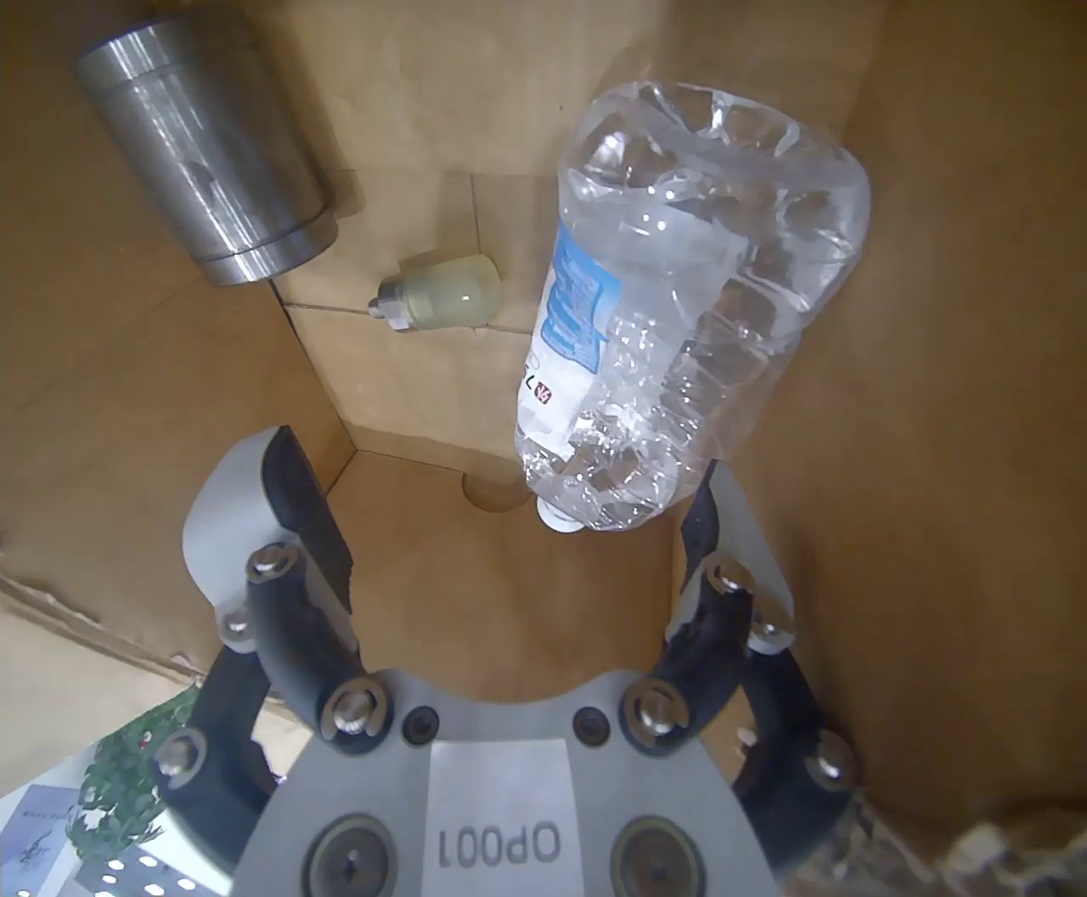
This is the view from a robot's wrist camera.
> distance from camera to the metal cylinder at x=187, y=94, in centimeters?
10.2 cm from the camera.
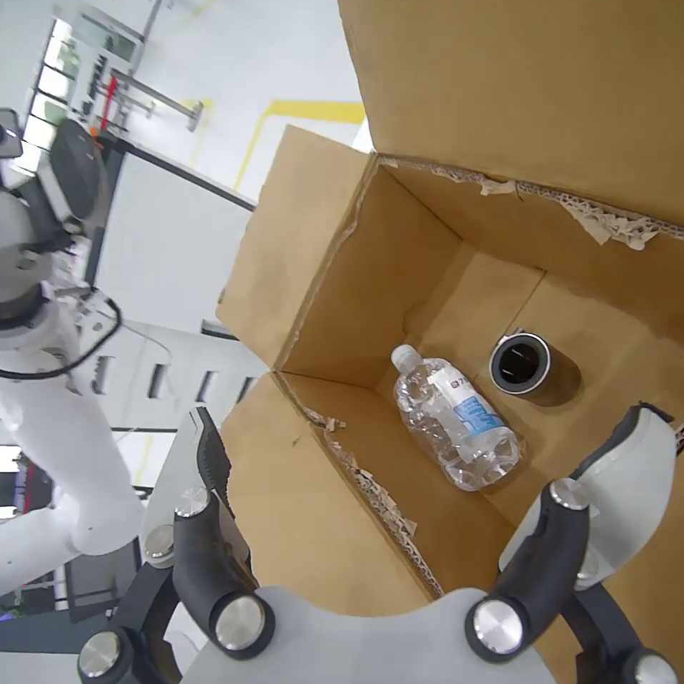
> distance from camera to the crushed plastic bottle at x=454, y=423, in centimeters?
34.4 cm from the camera.
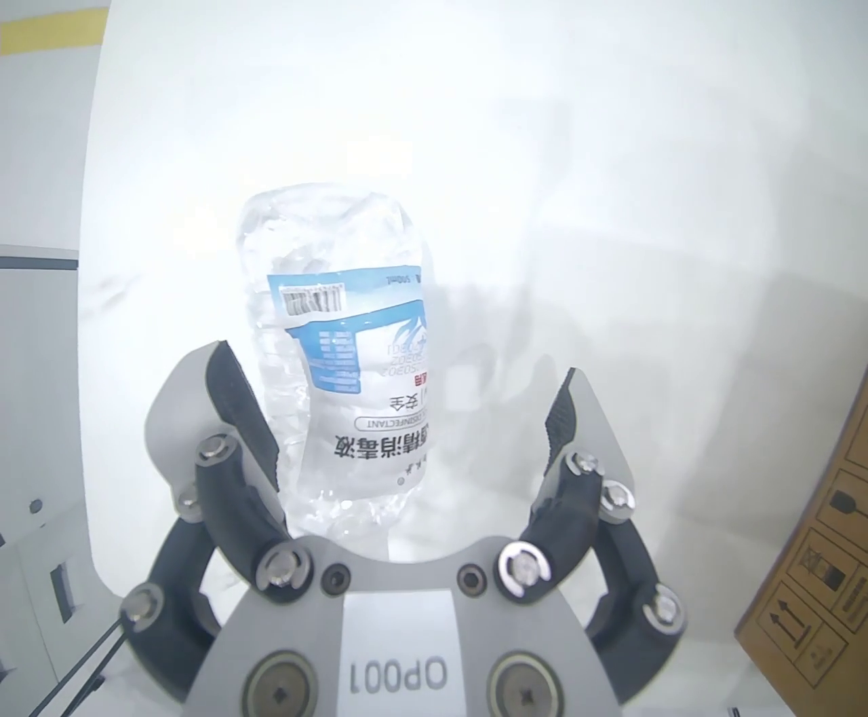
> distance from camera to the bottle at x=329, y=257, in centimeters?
10.8 cm from the camera.
